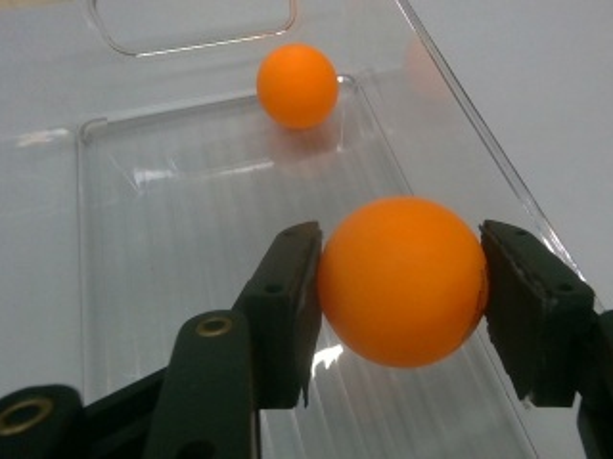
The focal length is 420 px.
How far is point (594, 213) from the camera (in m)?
0.212
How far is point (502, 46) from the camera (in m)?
0.269
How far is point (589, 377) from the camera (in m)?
0.071
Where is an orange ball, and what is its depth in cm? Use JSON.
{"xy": [295, 79], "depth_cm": 19.0}
